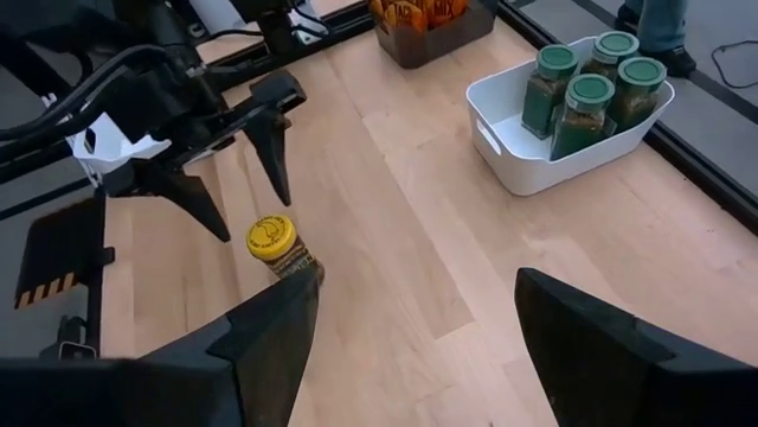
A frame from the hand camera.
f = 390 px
In this shot, the vertical image direction of the lid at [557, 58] with respect to the yellow-lidded spice jar is up.
Taking the yellow-lidded spice jar as reference, the lid appears on the right side in the photo.
